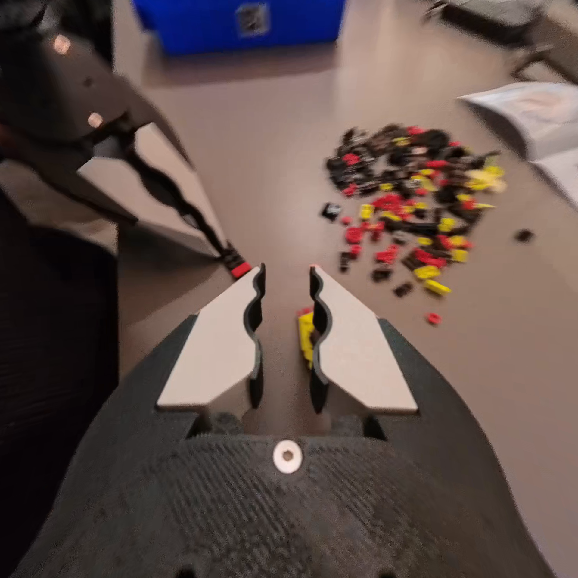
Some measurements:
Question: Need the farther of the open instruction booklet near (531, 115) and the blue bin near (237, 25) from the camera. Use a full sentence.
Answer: Of the open instruction booklet near (531, 115) and the blue bin near (237, 25), the one sitting further away is the blue bin.

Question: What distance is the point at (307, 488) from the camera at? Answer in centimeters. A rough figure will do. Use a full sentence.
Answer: The camera sees the point at (307, 488) at a depth of 5 centimeters.

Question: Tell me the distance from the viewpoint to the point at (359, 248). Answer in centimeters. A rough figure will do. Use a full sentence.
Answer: The point at (359, 248) lies at roughly 21 centimeters from the camera.

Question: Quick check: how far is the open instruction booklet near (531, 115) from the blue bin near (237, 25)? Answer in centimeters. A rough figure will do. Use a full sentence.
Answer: In the real scene, the open instruction booklet near (531, 115) and the blue bin near (237, 25) are separated by 39 centimeters, point to point.

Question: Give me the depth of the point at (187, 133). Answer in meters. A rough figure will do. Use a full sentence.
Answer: From where the picture was taken, the point at (187, 133) is about 0.29 meters away.

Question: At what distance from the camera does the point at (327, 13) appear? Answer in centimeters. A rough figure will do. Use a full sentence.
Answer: Measured from the camera, the point at (327, 13) is 34 centimeters away.

